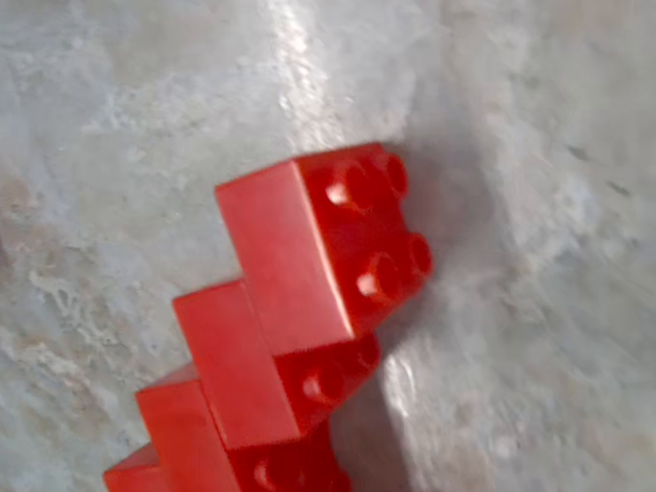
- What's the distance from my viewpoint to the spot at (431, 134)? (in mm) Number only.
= 122
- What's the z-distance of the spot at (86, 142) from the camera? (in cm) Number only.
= 17.5
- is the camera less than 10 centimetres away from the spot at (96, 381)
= no
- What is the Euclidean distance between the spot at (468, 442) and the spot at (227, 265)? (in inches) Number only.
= 2.8
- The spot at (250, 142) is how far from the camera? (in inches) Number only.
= 5.8
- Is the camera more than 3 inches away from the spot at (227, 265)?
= yes
